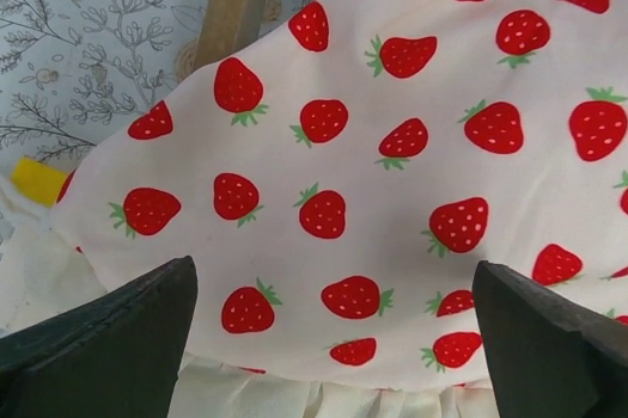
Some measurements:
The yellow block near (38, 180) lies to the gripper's left.
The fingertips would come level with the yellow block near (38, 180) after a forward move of 11.4 centimeters.
